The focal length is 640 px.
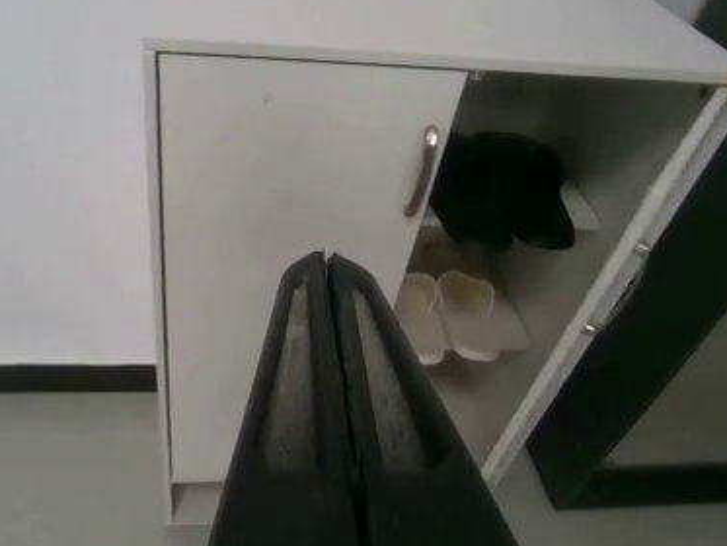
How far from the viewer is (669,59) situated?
23.82 inches

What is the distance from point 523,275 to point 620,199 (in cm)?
23.1

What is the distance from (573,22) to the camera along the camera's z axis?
2.089 ft

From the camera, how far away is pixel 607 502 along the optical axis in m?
1.187

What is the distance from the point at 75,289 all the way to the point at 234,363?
406 millimetres

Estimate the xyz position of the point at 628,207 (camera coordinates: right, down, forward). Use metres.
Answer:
(0.284, -0.070, 0.742)

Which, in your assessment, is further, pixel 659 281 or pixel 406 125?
pixel 659 281

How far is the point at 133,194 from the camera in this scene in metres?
0.868

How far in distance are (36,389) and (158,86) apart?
83.1cm

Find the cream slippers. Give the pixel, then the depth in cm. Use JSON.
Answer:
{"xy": [462, 314], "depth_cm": 94.2}

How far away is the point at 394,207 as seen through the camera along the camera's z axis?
615mm

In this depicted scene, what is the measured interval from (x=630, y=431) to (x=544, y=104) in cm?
49.2

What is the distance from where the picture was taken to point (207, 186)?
543 millimetres

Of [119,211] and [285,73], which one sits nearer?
[285,73]

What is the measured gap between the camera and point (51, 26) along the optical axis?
70.6 centimetres

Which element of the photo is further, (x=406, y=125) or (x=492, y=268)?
(x=492, y=268)

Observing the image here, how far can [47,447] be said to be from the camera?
1.019 m

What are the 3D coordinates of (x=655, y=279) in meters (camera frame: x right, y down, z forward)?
(0.389, 0.011, 0.921)
